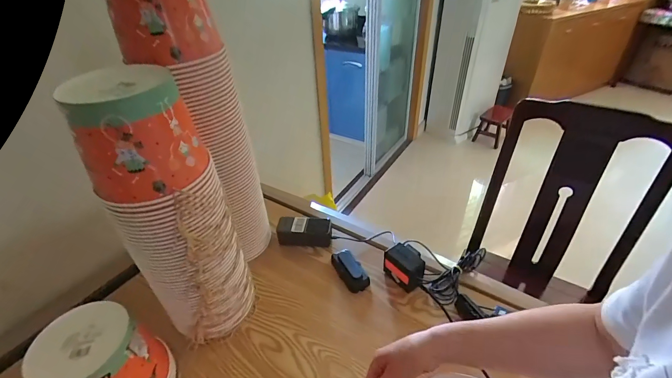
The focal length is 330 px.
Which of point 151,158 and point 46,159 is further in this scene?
point 46,159

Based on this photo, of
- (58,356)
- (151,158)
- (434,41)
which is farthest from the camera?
(434,41)

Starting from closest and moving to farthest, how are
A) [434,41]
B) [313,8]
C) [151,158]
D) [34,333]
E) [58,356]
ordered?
[151,158], [58,356], [34,333], [313,8], [434,41]

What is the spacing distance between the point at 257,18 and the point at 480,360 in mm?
1319

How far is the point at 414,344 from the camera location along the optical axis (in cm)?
43.6

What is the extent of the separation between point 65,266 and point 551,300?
1421mm

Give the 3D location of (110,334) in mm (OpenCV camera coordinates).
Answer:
(-333, 214, 485)

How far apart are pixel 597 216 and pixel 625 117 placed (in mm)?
305

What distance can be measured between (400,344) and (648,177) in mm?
928

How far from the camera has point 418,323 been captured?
0.640 metres

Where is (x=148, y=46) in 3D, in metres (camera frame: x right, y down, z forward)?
(-0.272, -0.206, 0.478)

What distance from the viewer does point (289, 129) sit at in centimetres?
166.9

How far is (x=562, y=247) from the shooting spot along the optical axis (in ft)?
3.519

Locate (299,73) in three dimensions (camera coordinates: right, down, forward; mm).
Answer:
(-170, -533, 1524)

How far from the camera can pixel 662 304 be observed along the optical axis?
0.903 ft

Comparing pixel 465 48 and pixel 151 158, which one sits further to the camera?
pixel 465 48

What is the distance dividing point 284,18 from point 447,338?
1.263m

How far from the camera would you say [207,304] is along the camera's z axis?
577 mm

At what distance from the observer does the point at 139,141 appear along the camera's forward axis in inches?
15.39

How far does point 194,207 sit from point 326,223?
39.6 cm

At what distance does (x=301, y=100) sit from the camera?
1.590m

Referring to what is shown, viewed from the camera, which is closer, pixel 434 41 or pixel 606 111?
pixel 606 111

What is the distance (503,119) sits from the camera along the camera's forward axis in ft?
8.267
